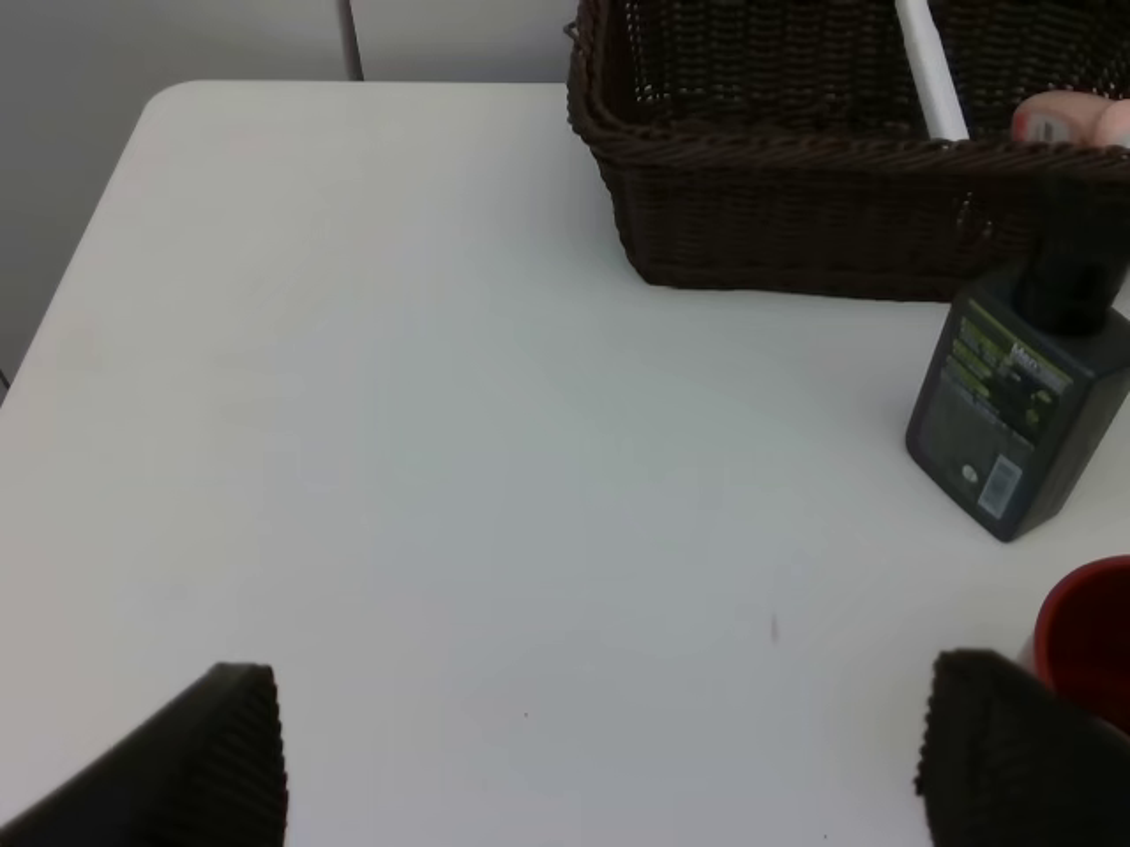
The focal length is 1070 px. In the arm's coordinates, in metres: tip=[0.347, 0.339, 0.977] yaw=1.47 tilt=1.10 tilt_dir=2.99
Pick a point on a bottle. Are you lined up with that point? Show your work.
Bottle: at (1026, 387)
Going straight down, the gripper lands: below the image
Gap right in the image: about 0.175 m
Gap up in the image: about 0.200 m
Image right, in the arm's axes = (cos(yaw), sin(yaw)) = (cos(1.47), sin(1.47)) = (0.101, 0.995)
Image up, in the arm's axes = (-sin(yaw), cos(yaw)) = (-0.995, 0.101)
Move = gap right * image right + gap up * image up = 0.175 * (0.101, 0.995) + 0.200 * (-0.995, 0.101) = (-0.181, 0.194) m
New position = tip + move = (0.347, 0.339) + (-0.181, 0.194) = (0.166, 0.533) m
Length of the move = sqrt((-0.181)^2 + 0.194^2) = 0.265 m
Lined up (within 0.02 m)? 0.265 >= 0.02, so no
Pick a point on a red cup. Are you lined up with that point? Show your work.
Red cup: at (1081, 643)
Going straight down, the gripper lands: below the image
Gap right in the image: about 0.181 m
Gap up in the image: about 0.115 m
Image right, in the arm's axes = (cos(yaw), sin(yaw)) = (cos(1.47), sin(1.47)) = (0.101, 0.995)
Image up, in the arm's axes = (-sin(yaw), cos(yaw)) = (-0.995, 0.101)
Move = gap right * image right + gap up * image up = 0.181 * (0.101, 0.995) + 0.115 * (-0.995, 0.101) = (-0.096, 0.192) m
New position = tip + move = (0.347, 0.339) + (-0.096, 0.192) = (0.251, 0.531) m
Length of the move = sqrt((-0.096)^2 + 0.192^2) = 0.215 m
Lined up (within 0.02 m)? 0.215 >= 0.02, so no
